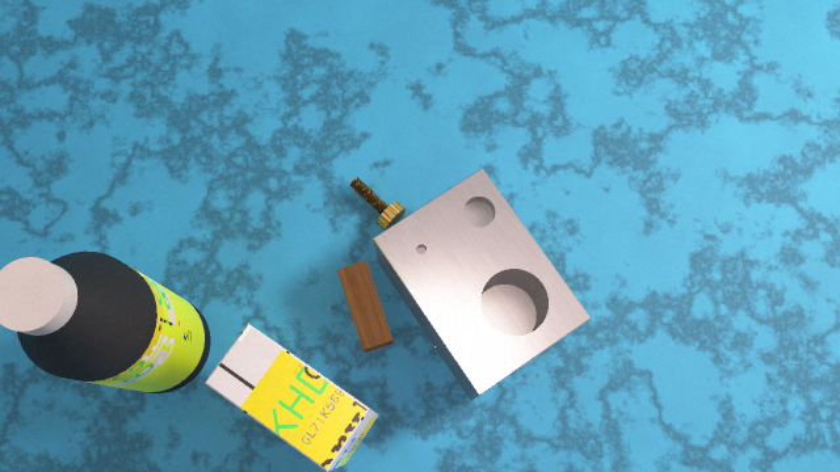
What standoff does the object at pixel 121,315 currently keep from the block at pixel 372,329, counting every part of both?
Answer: about 0.086 m
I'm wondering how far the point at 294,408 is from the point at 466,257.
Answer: about 0.125 m
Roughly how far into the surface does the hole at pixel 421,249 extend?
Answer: about 0.006 m
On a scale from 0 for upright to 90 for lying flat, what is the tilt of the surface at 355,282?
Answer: about 90°
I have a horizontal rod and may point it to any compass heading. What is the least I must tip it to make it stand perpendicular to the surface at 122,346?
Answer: about 24°
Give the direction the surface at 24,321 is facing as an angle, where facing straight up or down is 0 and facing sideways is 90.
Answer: about 0°
